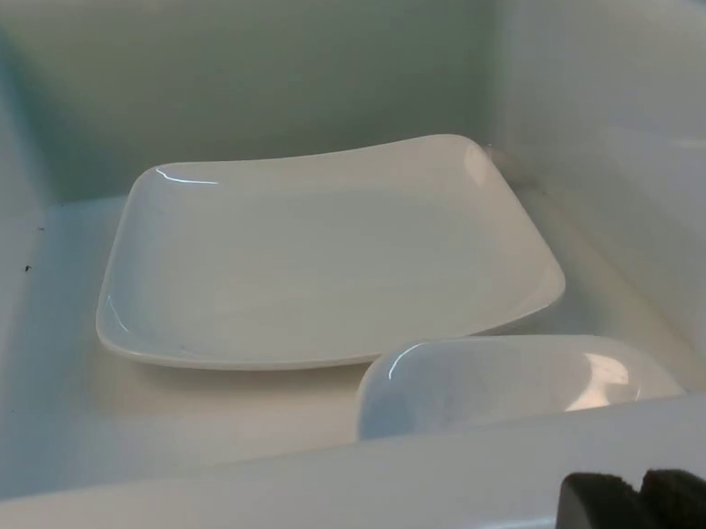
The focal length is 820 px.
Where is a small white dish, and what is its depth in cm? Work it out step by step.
Location: (296, 262)
Edges: (104, 281), (538, 234)
Size in pixels = √((538 − 104)² + (281 − 234)²) = 437 px
True size ≈ 26.1 cm
Depth = focal length × true size / size in pixels = 820 × 26.1 / 437 = 49.0 cm
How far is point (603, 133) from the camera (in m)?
0.459
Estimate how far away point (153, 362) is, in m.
0.419
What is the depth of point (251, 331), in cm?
44.6
